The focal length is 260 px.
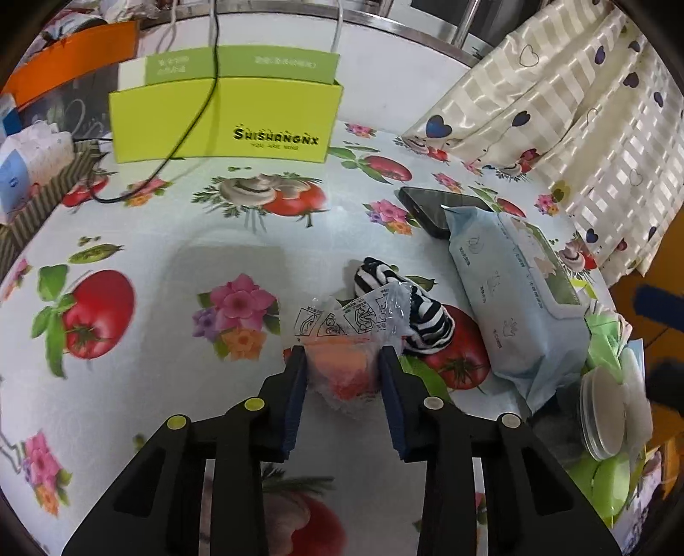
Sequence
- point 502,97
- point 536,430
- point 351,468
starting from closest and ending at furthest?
1. point 351,468
2. point 536,430
3. point 502,97

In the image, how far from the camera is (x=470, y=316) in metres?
0.19

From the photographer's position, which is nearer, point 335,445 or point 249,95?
point 335,445

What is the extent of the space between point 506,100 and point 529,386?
1.537 ft

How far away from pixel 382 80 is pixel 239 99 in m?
0.27

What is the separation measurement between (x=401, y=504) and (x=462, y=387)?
8.3 cm

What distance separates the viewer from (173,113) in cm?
18.7

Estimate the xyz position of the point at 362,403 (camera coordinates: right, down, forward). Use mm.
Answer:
(10, 52, 110)

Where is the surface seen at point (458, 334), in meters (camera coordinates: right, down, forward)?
(0.085, 0.034, 0.173)

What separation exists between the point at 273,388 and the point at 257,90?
260 millimetres

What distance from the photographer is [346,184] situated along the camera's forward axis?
0.858ft

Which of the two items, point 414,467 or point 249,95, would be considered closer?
point 414,467

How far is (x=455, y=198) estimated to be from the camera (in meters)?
0.30

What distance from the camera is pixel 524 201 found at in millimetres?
402

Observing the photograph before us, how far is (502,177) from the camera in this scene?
0.45 metres

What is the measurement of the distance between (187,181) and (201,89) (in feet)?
0.33

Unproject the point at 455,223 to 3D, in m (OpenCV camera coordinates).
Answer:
(0.102, -0.056, 0.212)

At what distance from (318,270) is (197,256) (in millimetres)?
85

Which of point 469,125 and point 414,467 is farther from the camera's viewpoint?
point 469,125

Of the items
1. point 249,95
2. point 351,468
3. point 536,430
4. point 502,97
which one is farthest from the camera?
point 502,97

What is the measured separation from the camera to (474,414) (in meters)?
0.14

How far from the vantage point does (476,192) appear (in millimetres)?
367

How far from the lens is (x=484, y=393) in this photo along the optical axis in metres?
0.15
